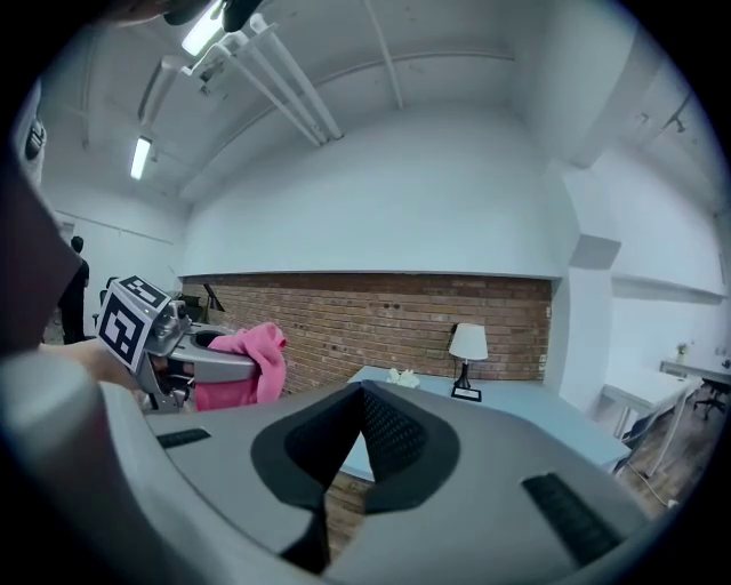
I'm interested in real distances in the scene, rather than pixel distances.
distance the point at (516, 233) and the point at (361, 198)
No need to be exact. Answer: About 1040 millimetres
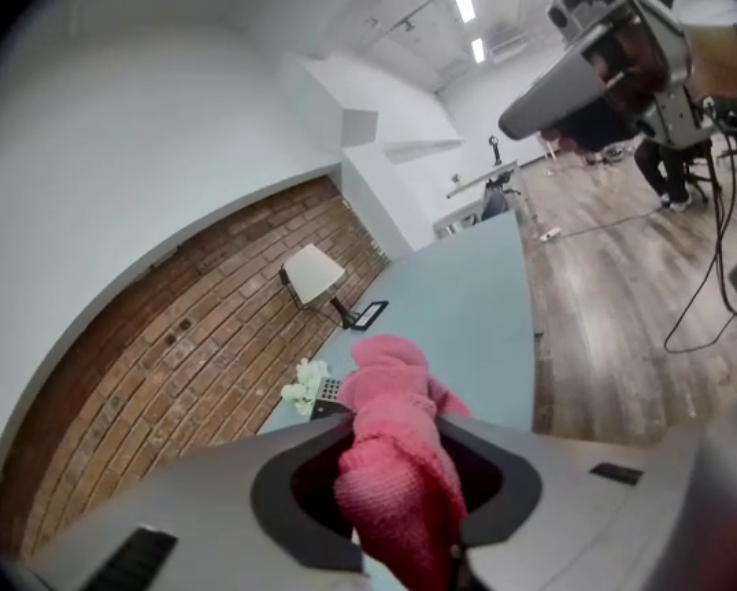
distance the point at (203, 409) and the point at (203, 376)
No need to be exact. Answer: About 111 millimetres
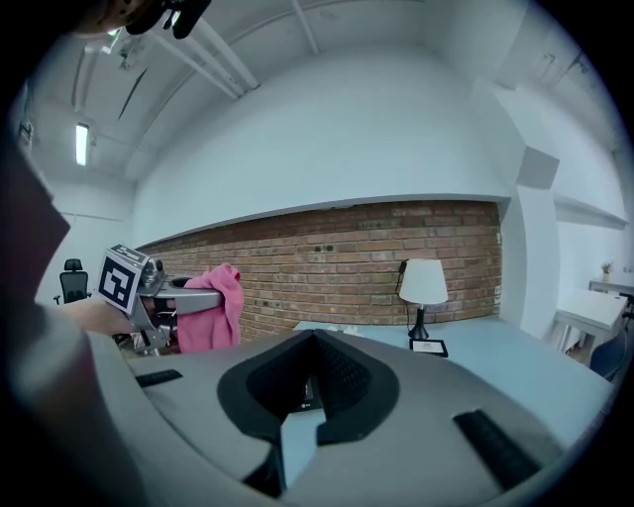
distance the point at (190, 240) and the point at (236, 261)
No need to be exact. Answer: About 729 millimetres
